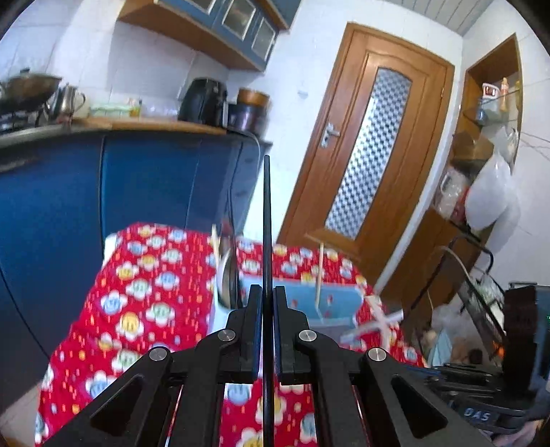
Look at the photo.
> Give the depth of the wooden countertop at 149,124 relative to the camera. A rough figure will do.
54 centimetres.
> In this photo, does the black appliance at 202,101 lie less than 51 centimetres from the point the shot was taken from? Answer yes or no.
No.
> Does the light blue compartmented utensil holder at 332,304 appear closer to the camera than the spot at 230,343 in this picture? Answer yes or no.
No.
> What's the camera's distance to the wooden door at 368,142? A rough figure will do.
136 centimetres.
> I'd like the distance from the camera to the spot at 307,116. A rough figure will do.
143 centimetres.
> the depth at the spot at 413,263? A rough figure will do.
117 centimetres.
